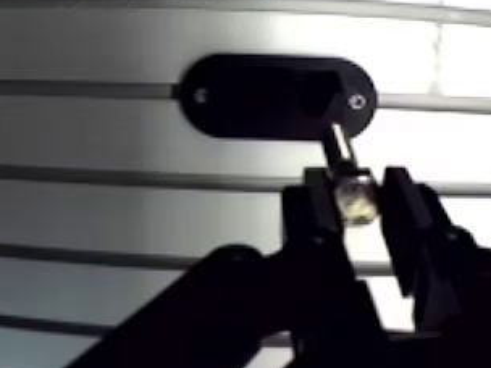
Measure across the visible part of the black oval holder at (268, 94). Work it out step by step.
True size ~ 4.4 cm
Edges: (274, 139), (277, 55)
Apparent size = sqrt((277 - 274)**2 + (139 - 55)**2) = 84 px
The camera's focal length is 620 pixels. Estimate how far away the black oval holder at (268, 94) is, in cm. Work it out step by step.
Depth = focal length * true size / apparent size = 620 * 4.4 / 84 = 32.5 cm
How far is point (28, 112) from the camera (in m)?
0.336
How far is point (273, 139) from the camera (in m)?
0.324
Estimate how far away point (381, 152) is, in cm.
34.0
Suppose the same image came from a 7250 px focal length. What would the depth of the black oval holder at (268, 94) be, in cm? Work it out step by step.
Depth = focal length * true size / apparent size = 7250 * 4.4 / 84 = 379.8 cm
